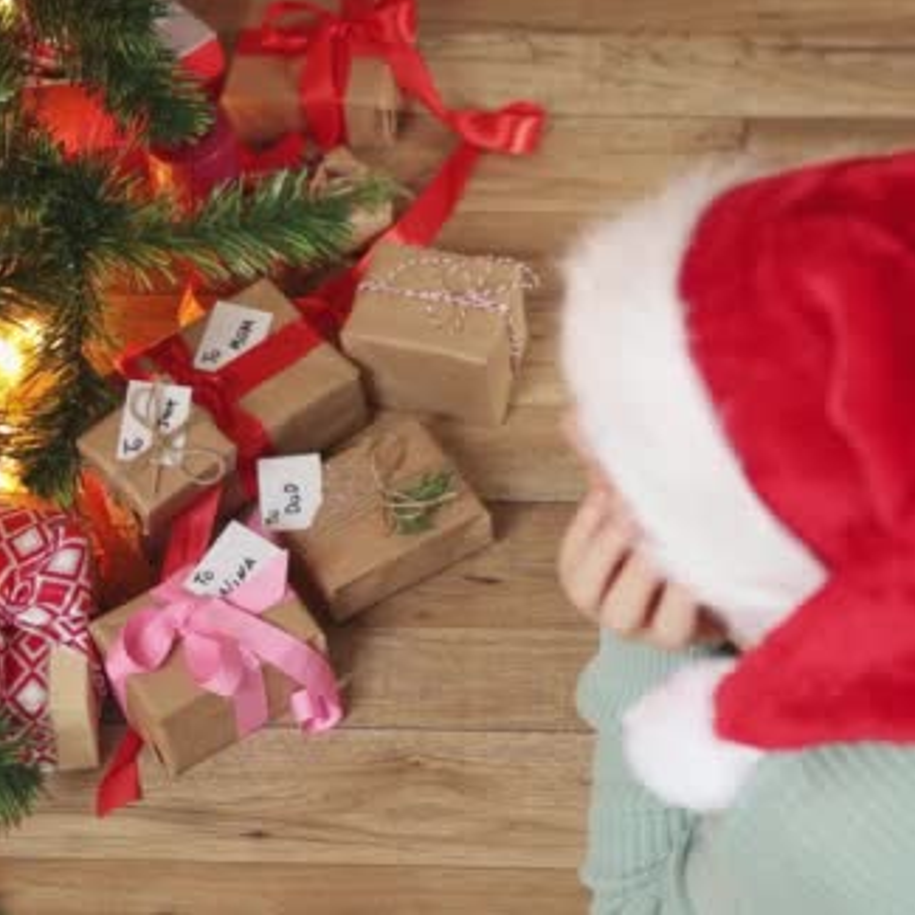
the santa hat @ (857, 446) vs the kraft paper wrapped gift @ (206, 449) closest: the santa hat
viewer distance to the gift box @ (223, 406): 200.2 centimetres
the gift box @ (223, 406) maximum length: 18.5 centimetres
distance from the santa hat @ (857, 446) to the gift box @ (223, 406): 79.0 centimetres
